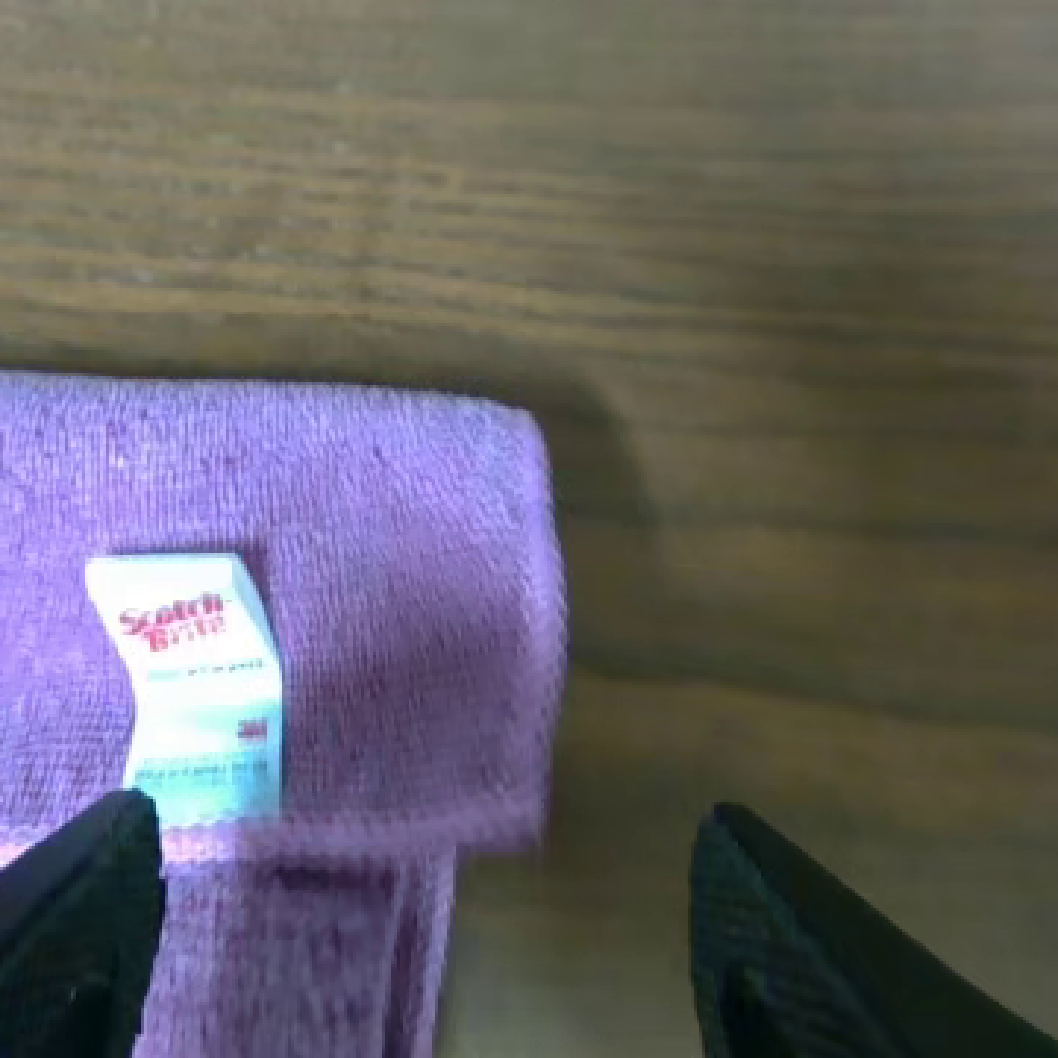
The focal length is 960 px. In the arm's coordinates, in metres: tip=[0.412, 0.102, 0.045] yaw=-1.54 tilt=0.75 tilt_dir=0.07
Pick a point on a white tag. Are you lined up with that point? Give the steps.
White tag: at (174, 601)
Spot straight below the gripper: (428, 868)
Error right in the image ~ -0.031 m
Error up in the image ~ 0.031 m
Image right, in the arm's axes = (cos(yaw), sin(yaw)) = (cos(-1.54), sin(-1.54)) = (0.031, -1.000)
Image up, in the arm's axes = (-sin(yaw), cos(yaw)) = (1.000, 0.031)
Move = error right * image right + error up * image up = -0.031 * (0.031, -1.000) + 0.031 * (1.000, 0.031) = (0.030, 0.032) m
Target = tip + move = (0.412, 0.102) + (0.030, 0.032) = (0.442, 0.134) m
Length of the move = sqrt(0.030**2 + 0.032**2) = 0.044 m
Lined up (within 0.02 m)? 0.044 >= 0.02, so no
